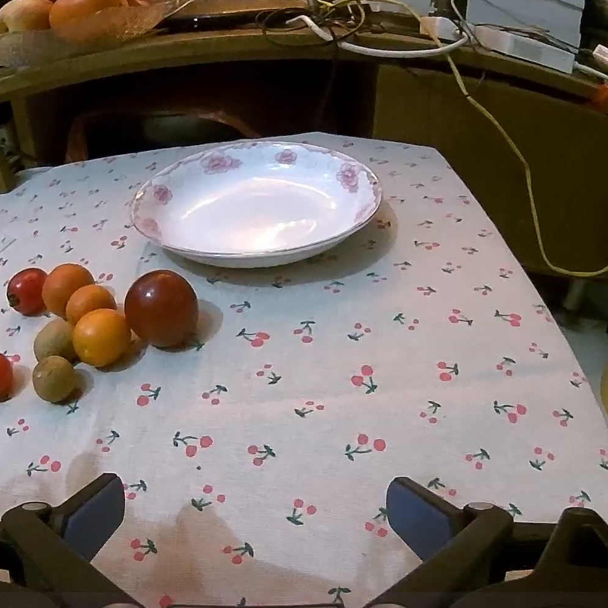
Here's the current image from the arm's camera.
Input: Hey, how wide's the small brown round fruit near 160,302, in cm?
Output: 3.9cm
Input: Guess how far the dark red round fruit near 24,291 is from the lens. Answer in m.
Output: 0.270m
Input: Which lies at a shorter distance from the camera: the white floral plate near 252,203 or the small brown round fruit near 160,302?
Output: the small brown round fruit
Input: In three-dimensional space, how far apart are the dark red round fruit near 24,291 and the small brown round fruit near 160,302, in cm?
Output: 11.2cm
